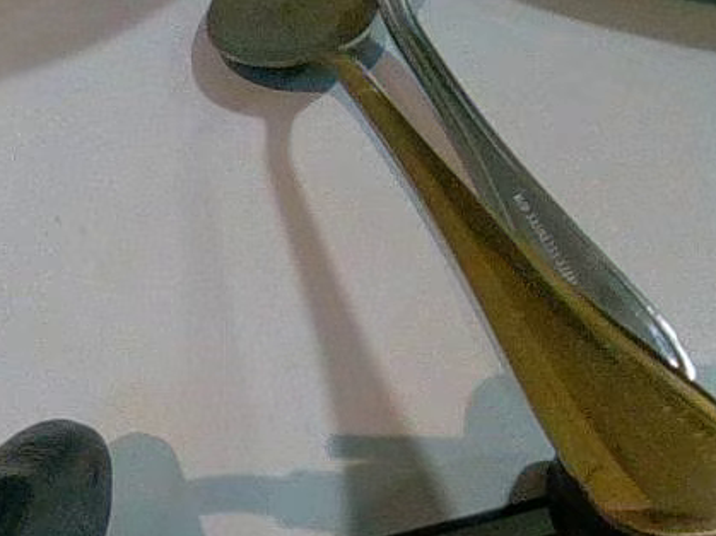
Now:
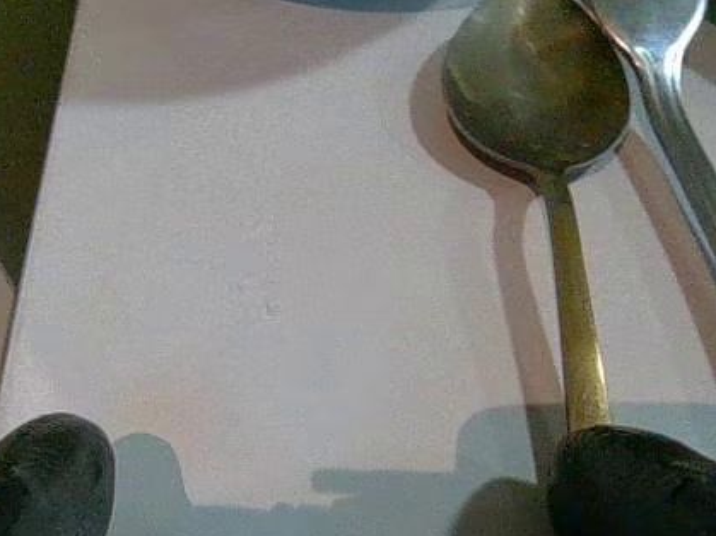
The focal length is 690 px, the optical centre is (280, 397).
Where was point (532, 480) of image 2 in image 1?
moved
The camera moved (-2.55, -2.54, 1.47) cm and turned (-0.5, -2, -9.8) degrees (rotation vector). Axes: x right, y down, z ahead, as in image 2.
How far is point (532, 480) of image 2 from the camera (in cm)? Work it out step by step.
Same point in image 1: it moved, so can't triangulate
Estimated depth ≈ 10.6 cm
